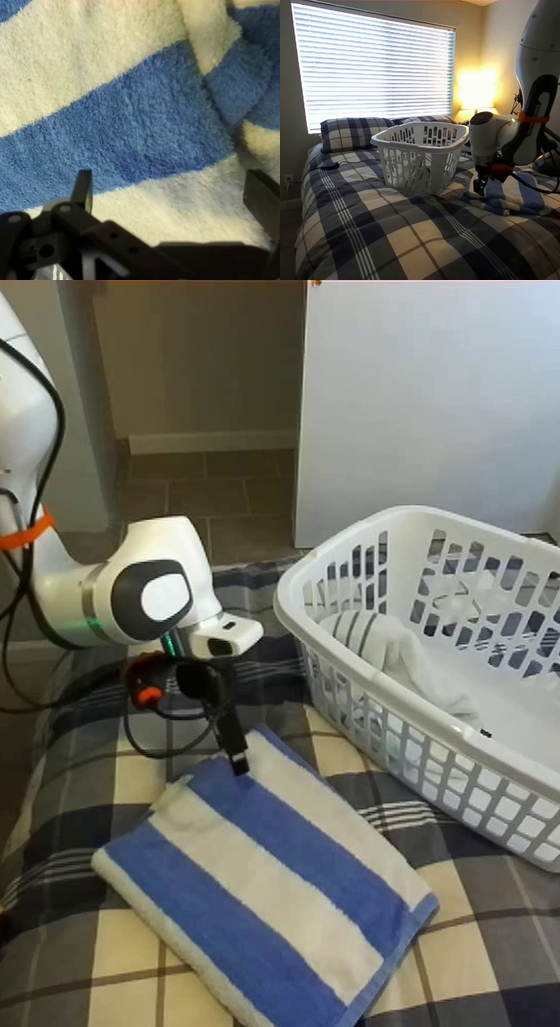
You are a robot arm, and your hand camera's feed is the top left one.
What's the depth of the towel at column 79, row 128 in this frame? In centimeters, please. Its depth is about 19.9 cm.
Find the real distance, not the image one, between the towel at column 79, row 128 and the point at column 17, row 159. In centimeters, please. About 7.7 cm, straight-line.
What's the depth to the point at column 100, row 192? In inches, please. 8.5 in from the camera.
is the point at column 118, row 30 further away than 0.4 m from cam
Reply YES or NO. NO
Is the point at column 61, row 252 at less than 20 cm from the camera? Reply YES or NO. YES
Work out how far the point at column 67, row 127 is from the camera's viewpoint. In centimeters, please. 20.5 cm, roughly.
